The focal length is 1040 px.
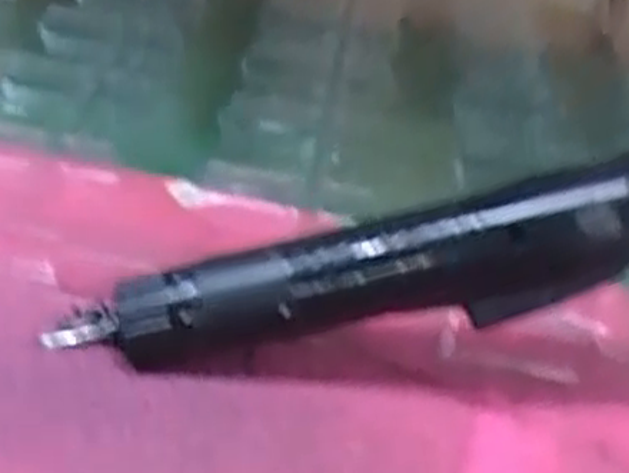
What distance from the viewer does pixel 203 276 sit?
36.5cm

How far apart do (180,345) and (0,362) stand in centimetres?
6.6

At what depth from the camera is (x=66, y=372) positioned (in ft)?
1.19

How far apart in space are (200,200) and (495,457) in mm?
175

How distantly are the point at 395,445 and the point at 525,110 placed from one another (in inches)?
11.12

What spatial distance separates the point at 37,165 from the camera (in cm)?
45.7

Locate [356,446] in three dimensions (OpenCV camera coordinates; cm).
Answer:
(1.4, 7.0, 35.1)

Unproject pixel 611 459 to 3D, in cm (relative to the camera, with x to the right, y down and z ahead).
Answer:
(9.9, 7.5, 36.4)

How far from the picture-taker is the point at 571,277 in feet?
1.17

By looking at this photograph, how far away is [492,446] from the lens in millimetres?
363

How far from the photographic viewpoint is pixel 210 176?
47.1 cm

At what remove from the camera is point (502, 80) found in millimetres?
582

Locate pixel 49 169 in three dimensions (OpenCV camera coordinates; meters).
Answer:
(-0.118, -0.030, 0.454)

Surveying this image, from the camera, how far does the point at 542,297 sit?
36.2 centimetres

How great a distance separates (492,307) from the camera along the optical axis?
1.175ft

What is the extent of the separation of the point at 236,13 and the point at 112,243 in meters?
0.33

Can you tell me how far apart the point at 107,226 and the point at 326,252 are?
105mm

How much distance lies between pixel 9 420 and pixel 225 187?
0.548 ft
